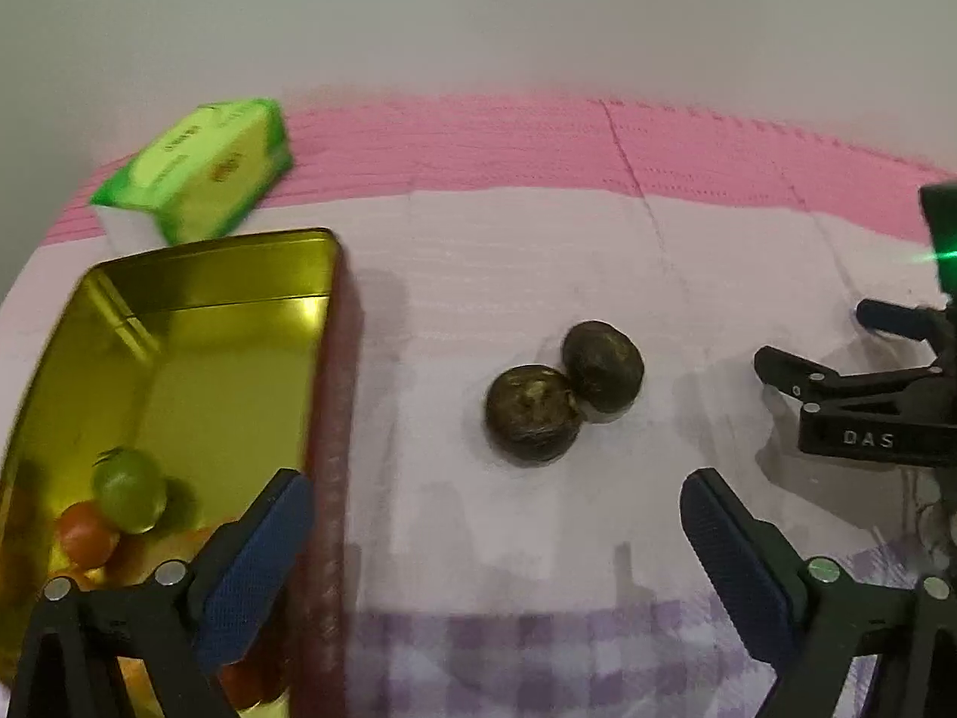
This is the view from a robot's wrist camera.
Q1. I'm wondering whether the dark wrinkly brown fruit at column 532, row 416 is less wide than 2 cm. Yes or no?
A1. No

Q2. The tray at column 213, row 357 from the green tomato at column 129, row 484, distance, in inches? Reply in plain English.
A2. The segment joining the tray at column 213, row 357 and the green tomato at column 129, row 484 has a length of 3.5 in.

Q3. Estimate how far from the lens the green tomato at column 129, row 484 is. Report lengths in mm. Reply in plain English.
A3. The green tomato at column 129, row 484 lies at roughly 142 mm from the camera.

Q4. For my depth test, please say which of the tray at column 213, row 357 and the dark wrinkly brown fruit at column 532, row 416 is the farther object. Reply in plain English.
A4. Out of the tray at column 213, row 357 and the dark wrinkly brown fruit at column 532, row 416, the one further from the camera is the tray.

